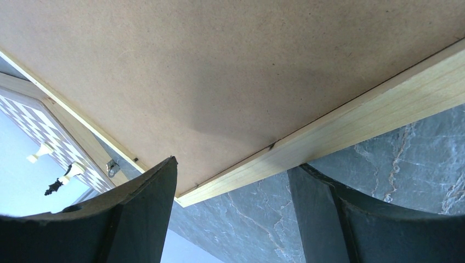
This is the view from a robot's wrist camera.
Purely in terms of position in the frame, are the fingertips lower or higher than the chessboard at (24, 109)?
lower
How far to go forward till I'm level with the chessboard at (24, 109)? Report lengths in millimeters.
approx. 162 mm
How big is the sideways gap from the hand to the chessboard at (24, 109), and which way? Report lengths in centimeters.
left by 30.2 cm
